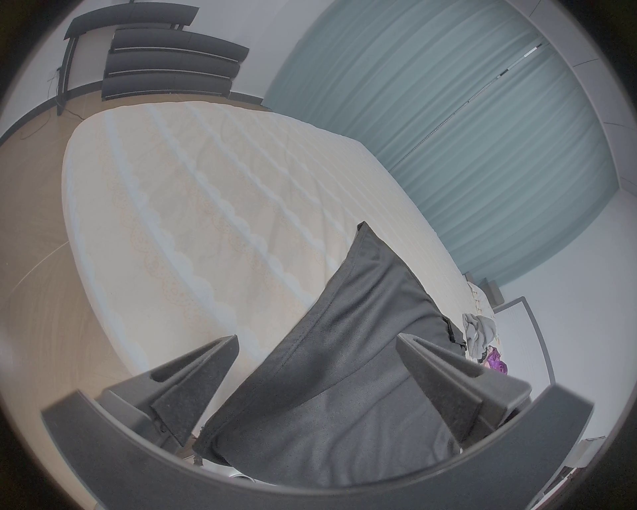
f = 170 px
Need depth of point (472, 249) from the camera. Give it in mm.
roughly 1306 mm

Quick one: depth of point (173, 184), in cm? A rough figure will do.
roughly 15 cm

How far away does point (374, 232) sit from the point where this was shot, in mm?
roughly 380 mm

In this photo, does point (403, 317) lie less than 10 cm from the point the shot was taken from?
nope

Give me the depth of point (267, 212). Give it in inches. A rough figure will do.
roughly 8 in

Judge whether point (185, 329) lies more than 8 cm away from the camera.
yep

